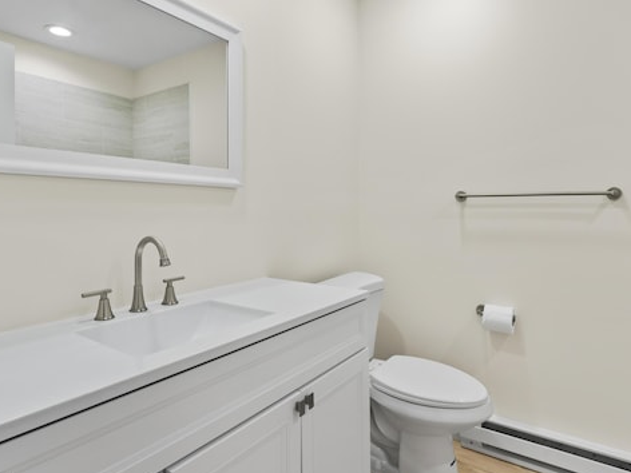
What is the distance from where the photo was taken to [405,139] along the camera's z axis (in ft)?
7.00

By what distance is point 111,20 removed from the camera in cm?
111

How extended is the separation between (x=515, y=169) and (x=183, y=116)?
4.88ft

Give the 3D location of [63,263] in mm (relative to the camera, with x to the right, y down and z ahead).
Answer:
(-668, 71, 1016)

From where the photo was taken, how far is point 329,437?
4.00ft

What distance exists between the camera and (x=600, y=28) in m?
1.63

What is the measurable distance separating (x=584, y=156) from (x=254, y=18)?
151cm

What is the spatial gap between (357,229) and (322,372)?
1.23m

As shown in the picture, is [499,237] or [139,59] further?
[499,237]

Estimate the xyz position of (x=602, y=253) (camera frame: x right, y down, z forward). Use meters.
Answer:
(1.20, 0.07, 1.67)

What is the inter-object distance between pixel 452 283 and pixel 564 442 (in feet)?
2.60

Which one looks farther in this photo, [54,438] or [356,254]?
[356,254]

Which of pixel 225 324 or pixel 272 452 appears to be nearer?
pixel 272 452

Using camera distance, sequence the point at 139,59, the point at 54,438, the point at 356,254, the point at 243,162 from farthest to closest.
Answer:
the point at 356,254 > the point at 243,162 > the point at 139,59 > the point at 54,438

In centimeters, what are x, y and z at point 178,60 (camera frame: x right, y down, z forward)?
(-46, -60, 128)

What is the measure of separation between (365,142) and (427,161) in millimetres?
386

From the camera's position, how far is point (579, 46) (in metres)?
1.68

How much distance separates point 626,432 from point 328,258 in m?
1.43

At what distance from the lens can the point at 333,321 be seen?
1.23 metres

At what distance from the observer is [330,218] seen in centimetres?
205

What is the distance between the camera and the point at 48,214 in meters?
0.98

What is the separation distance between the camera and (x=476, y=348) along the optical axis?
6.47ft

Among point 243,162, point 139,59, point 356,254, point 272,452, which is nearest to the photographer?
point 272,452
